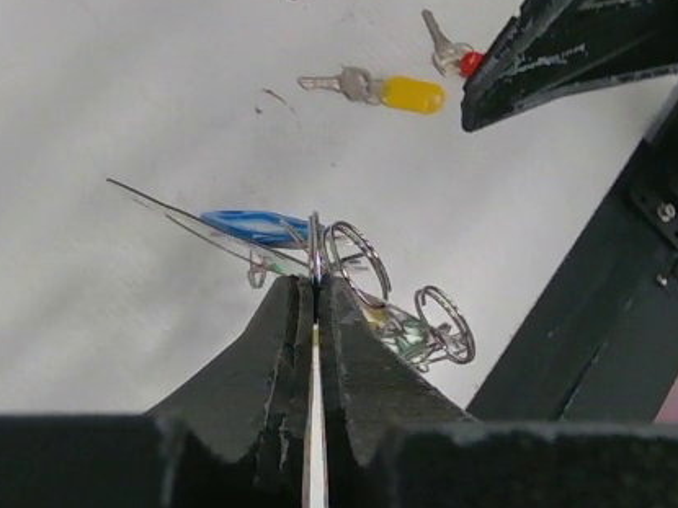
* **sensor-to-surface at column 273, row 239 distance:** 41.4 centimetres.
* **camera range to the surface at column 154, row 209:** 39.2 centimetres.
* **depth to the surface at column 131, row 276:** 38.3 centimetres.
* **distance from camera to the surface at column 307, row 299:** 12.8 centimetres.
